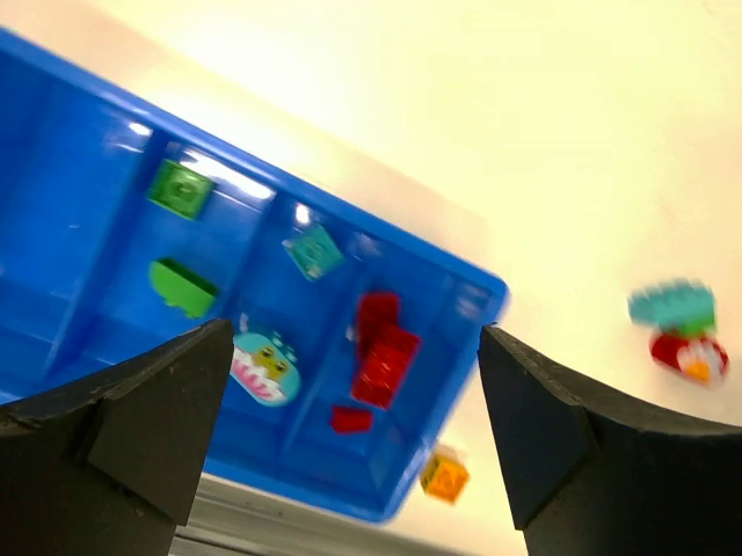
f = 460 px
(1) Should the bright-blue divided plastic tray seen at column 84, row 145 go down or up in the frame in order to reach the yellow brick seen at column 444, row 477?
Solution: Down.
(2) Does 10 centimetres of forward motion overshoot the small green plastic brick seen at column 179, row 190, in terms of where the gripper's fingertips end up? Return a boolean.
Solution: False
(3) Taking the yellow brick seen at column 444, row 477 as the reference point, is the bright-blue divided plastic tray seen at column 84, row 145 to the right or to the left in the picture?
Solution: Left.
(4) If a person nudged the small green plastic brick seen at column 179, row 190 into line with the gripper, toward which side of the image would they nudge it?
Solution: Right.
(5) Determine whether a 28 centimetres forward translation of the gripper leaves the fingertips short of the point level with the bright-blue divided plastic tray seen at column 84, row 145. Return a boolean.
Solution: False
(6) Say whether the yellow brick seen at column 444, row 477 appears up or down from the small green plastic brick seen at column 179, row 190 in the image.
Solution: Down.
